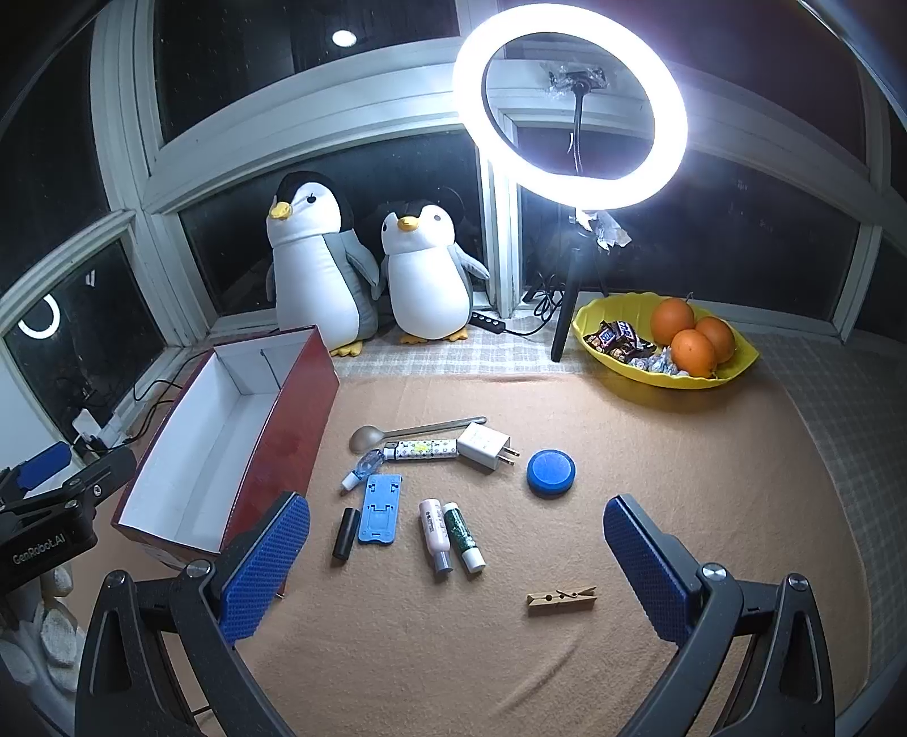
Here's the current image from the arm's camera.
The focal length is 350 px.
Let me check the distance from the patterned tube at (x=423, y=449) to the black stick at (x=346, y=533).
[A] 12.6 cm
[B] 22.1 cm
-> [A]
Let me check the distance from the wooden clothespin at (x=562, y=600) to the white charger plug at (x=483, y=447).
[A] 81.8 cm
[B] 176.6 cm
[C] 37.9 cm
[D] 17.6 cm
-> [D]
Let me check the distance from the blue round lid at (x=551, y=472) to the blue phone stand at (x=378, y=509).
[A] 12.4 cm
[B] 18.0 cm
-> [B]
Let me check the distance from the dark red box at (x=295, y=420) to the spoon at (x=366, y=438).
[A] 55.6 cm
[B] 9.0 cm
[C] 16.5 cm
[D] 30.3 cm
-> [B]
